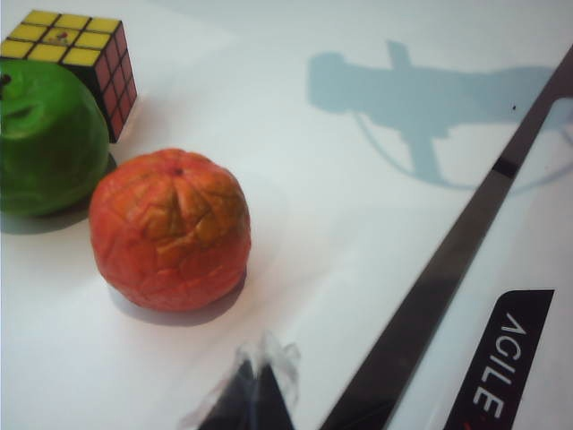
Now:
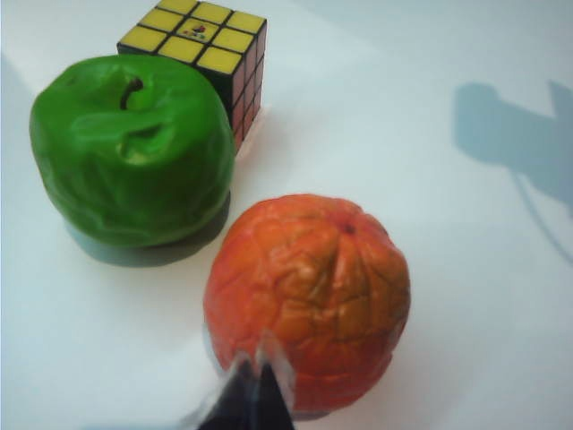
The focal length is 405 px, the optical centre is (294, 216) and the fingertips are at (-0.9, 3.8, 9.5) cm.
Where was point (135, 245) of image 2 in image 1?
[33, 210]
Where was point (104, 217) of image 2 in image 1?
[2, 187]
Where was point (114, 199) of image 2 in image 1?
[3, 168]
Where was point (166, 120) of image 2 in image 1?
[35, 102]
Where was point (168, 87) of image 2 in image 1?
[35, 78]
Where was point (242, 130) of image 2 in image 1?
[120, 114]
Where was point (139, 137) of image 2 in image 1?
[13, 117]
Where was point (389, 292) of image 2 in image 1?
[224, 201]
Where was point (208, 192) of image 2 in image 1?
[84, 156]
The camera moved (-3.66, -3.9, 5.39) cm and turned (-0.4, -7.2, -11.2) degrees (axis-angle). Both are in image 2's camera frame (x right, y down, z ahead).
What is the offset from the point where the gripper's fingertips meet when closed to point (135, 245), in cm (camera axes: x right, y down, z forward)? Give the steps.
Match in image 1: (33, 210)
Lens distortion: small
Without the rotation = (33, 210) rotated by (0.4, 7.2, 11.2) degrees = (105, 165)
Shift in y = 165 − 245 = -80 px
Pixels from centre = 165 − 216 = -51 px
Depth = (focal length × move down − pixels from centre × move ahead) / shift = (405 × (-3.9) − (-51) × 5.39) / (-80) = (-1579.5 − (-274.89)) / (-80) = -1304.61 / (-80) = 16.3 cm
Right of the camera = (x − centre x) × depth / focal length = (135 − 294) × 16.3 / 405 = -6.4 cm
Down from the camera = (y − centre y) × depth / focal length = (245 − 216) × 16.3 / 405 = 1.2 cm
Offset = (right, down, depth) − fingertips = (-6.4, 1.2, 16.3) − (-0.9, 3.8, 9.5) = (-5.5, -2.6, 6.8) cm
Between the fingers? no
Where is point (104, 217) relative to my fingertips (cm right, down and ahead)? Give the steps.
Match in image 1: (2, 187)
Lens distortion: small
Without the rotation = (2, 187) rotated by (0.4, 7.2, 11.2) degrees = (83, 139)
Shift in y = 139 − 217 = -78 px
Pixels from centre = 139 − 216 = -77 px
Depth = (focal length × move down − pixels from centre × move ahead) / shift = (405 × (-3.9) − (-77) × 5.39) / (-78) = (-1579.5 − (-415.03)) / (-78) = -1164.47 / (-78) = 14.9 cm
Right of the camera = (x − centre x) × depth / focal length = (104 − 294) × 14.9 / 405 = -7.0 cm
Down from the camera = (y − centre y) × depth / focal length = (217 − 216) × 14.9 / 405 = 0.0 cm
Offset = (right, down, depth) − fingertips = (-7.0, 0.0, 14.9) − (-0.9, 3.8, 9.5) = (-6.1, -3.8, 5.4) cm
Between the fingers? no
